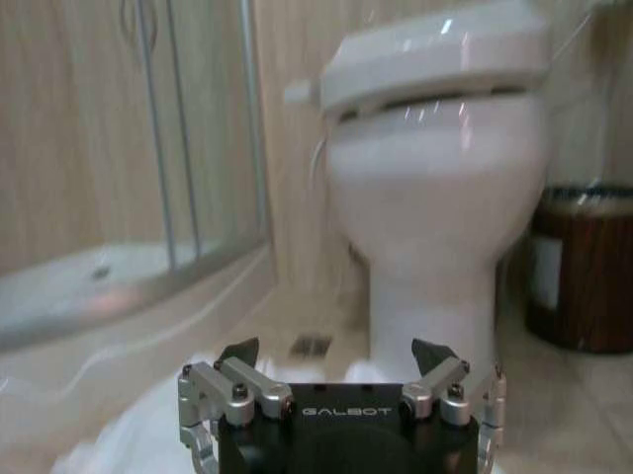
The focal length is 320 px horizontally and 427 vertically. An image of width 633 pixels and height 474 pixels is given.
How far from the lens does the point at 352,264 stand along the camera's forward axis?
1.176m

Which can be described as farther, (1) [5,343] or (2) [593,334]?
(2) [593,334]

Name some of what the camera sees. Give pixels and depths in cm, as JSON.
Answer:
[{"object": "white towel", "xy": [119, 434], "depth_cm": 53.2}]

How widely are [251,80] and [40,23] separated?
0.910 m

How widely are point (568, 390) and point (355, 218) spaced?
54.7cm

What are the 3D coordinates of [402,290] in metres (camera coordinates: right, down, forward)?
(0.137, 0.066, 0.545)

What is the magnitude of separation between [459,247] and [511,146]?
11.9 centimetres

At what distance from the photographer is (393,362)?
590 mm

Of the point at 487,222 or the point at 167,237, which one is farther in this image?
the point at 167,237

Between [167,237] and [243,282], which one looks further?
[243,282]

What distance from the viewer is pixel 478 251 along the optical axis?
464mm

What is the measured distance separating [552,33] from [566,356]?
0.673 m

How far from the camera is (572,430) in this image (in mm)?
574

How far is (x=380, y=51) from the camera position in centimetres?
40.0

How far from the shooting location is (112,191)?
1438mm

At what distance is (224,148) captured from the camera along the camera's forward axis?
1251mm

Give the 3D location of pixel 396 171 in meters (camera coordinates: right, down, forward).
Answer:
(0.096, -0.066, 0.415)

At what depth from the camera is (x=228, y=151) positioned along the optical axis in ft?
4.096
